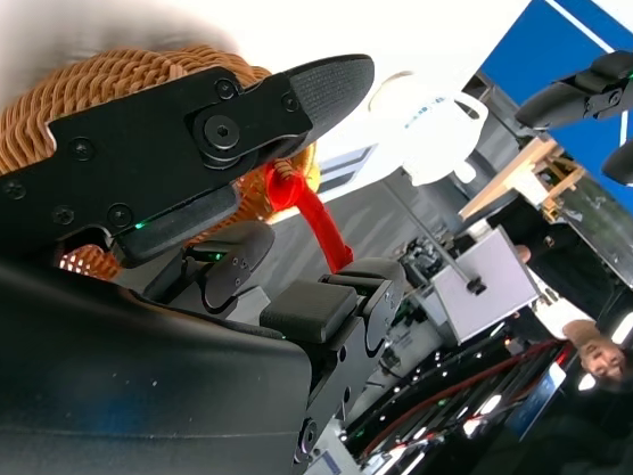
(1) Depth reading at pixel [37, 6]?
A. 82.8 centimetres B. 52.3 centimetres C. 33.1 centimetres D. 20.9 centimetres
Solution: D. 20.9 centimetres
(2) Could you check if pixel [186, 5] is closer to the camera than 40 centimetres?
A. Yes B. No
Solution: A. Yes
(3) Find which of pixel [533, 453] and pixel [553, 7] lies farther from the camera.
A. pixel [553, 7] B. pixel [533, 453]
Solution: B. pixel [533, 453]
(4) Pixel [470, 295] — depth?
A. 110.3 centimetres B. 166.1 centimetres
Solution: B. 166.1 centimetres
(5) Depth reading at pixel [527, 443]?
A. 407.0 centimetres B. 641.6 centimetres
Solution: A. 407.0 centimetres
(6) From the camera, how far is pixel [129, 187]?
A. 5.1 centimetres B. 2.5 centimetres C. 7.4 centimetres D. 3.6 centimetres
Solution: C. 7.4 centimetres
